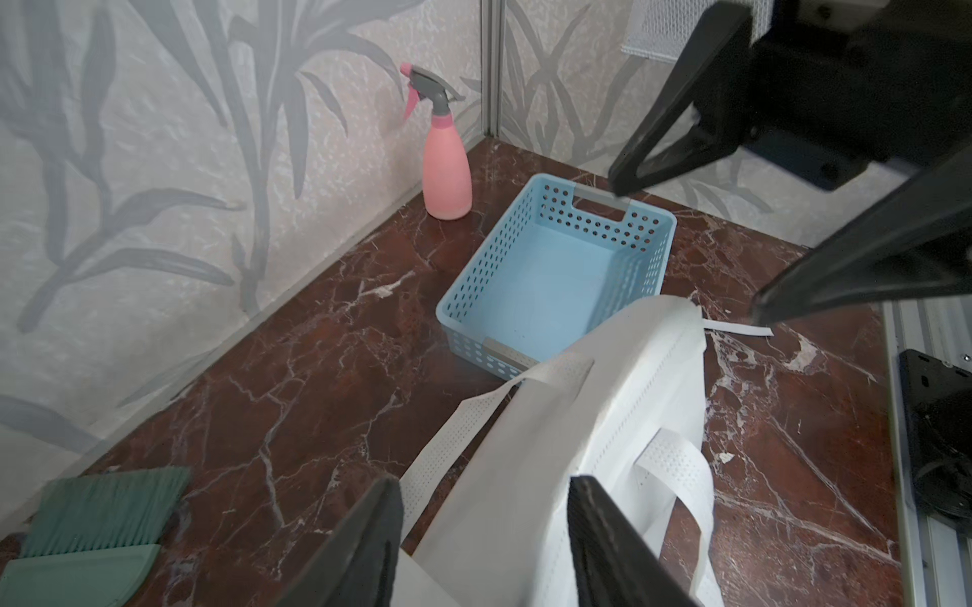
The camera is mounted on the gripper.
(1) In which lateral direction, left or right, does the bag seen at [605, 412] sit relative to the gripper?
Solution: That's right.
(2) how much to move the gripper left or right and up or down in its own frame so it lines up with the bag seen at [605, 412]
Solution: Go 5.5cm right and 2.4cm down.
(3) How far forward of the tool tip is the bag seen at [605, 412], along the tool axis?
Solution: About 5.5cm along the axis.
